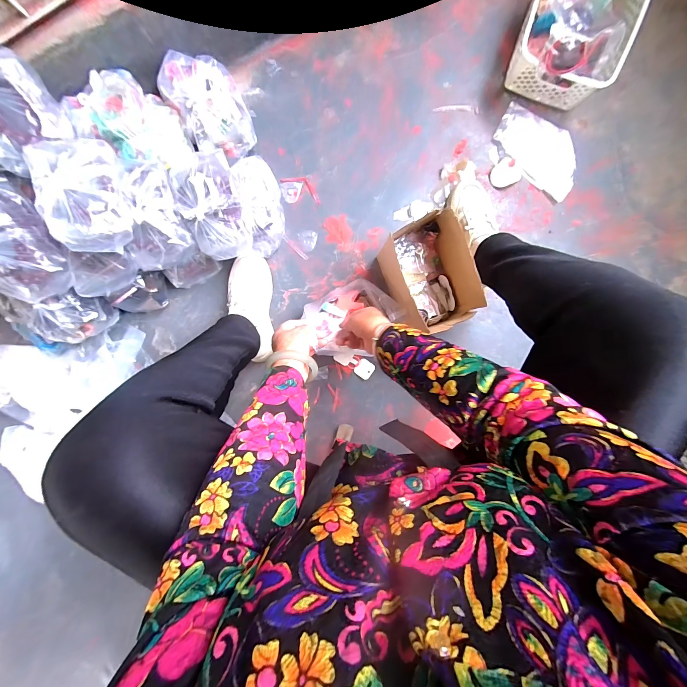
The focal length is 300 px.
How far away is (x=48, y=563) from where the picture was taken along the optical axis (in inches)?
30.53

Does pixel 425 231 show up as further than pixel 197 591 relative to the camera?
Yes

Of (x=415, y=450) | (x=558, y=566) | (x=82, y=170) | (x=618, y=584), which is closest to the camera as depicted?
(x=618, y=584)

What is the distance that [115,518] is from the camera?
0.889 feet

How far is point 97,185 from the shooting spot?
455 mm

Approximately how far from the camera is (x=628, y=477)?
0.170m

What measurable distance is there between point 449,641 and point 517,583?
41mm

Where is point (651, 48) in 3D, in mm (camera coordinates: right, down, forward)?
(671, -642, 654)

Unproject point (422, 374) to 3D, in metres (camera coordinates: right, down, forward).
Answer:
(0.094, 0.038, 0.359)

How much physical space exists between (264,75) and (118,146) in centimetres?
36.3

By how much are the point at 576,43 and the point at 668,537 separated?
81.7 cm

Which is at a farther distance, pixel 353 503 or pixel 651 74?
pixel 651 74

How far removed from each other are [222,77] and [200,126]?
0.313 ft

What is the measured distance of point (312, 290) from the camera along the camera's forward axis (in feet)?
2.292

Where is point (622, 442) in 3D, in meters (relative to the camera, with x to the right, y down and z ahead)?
(0.189, 0.067, 0.204)

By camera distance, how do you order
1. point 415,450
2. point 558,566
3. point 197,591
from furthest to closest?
1. point 415,450
2. point 197,591
3. point 558,566

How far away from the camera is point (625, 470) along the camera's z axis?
0.175 metres

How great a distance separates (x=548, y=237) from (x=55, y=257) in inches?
39.14

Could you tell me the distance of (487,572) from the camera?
156 millimetres

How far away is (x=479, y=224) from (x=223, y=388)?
1.894 feet

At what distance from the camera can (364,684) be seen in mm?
134

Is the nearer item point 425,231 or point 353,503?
point 353,503

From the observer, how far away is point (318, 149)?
0.678m
